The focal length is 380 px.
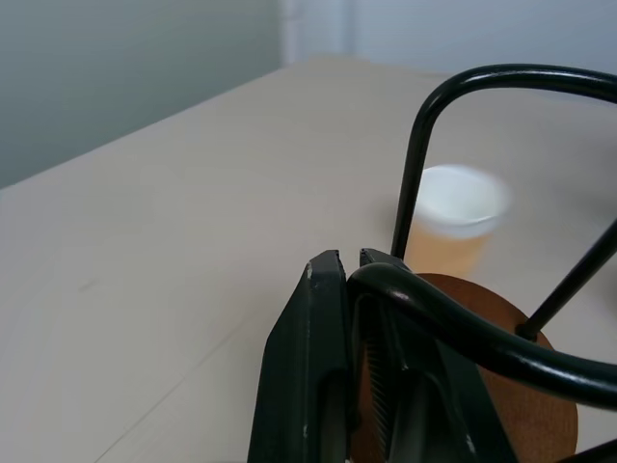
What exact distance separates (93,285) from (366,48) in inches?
29.17

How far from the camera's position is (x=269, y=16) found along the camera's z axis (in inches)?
31.82

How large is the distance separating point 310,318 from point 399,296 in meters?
0.016

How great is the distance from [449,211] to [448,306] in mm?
249

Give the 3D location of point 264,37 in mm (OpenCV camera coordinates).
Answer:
(-95, -423, 816)

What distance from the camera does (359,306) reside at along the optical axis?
0.075 m

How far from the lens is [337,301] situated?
6.9cm

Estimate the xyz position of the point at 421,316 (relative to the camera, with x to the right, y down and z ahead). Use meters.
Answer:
(0.019, 0.014, 0.063)

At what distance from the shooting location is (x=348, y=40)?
84.3cm

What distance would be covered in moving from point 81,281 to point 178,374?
15.1 centimetres

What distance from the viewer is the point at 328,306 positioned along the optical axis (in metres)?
0.068

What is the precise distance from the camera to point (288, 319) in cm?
6.9

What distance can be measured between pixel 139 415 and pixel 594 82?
0.296 meters

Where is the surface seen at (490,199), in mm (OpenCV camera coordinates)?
(137, -25, 286)

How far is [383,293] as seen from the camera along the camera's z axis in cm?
6.8

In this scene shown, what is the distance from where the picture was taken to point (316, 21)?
85.2cm

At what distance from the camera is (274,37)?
32.73 inches
